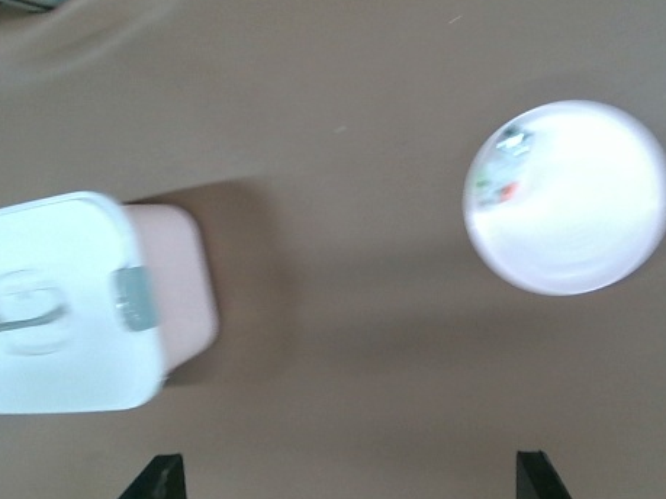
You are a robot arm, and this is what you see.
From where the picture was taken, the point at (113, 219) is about 59.4 centimeters away.
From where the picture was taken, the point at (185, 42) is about 71.0 centimeters away.
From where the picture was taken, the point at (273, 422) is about 73.2 centimeters away.
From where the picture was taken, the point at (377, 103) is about 61.0 centimeters away.
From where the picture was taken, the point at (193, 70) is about 70.9 centimeters away.
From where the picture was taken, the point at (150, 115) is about 74.8 centimeters away.
